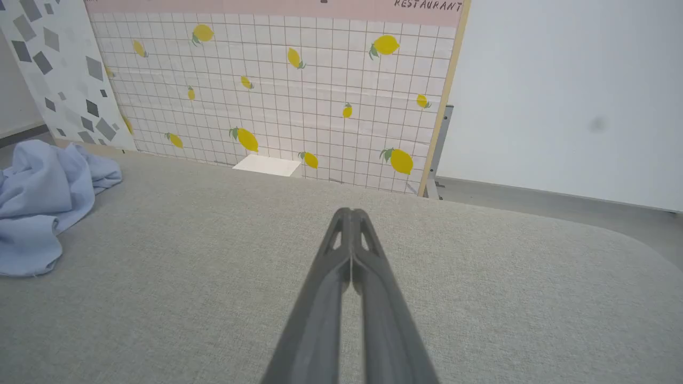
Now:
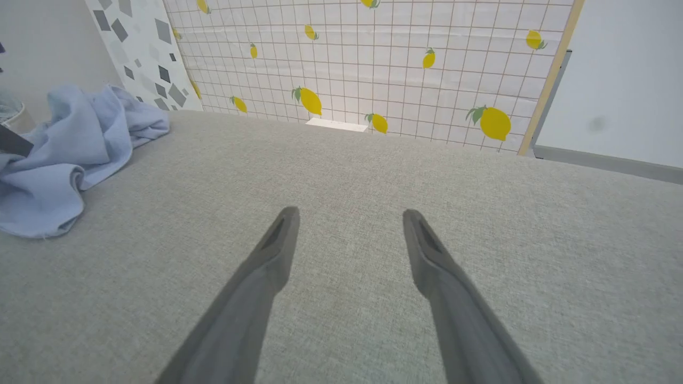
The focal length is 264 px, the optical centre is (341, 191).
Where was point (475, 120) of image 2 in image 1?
[386, 159]
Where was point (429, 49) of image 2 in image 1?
[347, 103]
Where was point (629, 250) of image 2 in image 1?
[439, 252]
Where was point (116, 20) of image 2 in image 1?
[39, 53]
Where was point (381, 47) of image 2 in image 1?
[309, 99]
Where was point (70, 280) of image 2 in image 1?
[66, 304]
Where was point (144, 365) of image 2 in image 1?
[143, 346]
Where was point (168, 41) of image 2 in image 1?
[100, 78]
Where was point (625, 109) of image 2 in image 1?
[492, 148]
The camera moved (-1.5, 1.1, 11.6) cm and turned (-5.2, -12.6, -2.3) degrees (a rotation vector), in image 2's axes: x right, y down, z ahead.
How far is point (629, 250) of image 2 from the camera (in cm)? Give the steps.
Match in image 1: (439, 252)
Lens distortion: too large to triangulate
Depth by eye ≈ 16.9 cm
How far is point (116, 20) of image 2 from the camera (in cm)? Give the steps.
Match in image 1: (39, 53)
Lens distortion: too large to triangulate
Depth by eye ≈ 99.9 cm
